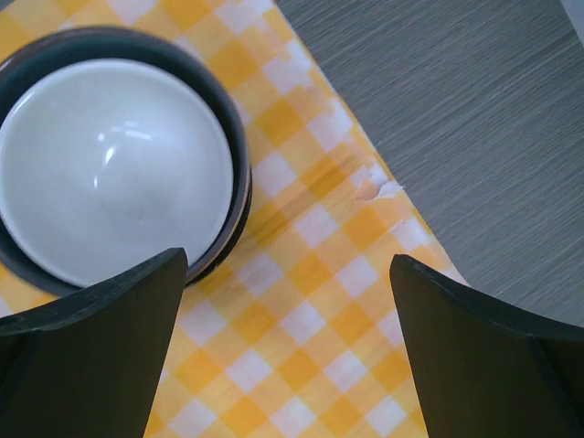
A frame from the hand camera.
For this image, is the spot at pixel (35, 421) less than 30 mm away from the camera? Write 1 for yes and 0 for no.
0
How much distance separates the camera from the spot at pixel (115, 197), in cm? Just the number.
21
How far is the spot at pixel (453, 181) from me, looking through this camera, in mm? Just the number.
273
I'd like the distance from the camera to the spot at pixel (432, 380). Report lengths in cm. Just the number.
11
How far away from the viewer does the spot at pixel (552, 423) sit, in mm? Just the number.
62
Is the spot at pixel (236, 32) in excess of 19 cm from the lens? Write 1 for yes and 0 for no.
1
